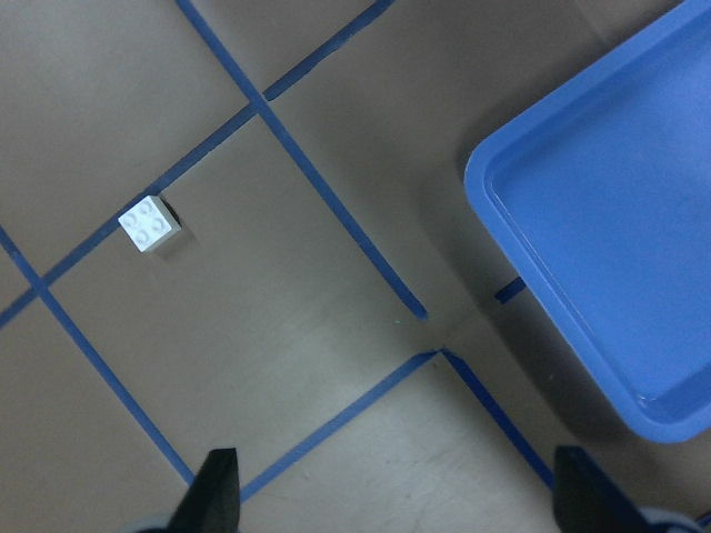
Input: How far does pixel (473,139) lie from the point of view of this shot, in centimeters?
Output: About 40.3 cm from the camera.
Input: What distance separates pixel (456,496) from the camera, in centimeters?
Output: It's roughly 42.1 cm from the lens.
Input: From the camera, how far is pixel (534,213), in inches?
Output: Around 15.8 in.
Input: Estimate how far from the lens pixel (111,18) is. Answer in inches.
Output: Roughly 16.4 in.
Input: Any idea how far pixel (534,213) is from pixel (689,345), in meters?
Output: I'd say 0.158 m.
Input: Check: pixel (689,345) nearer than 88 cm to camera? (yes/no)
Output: yes
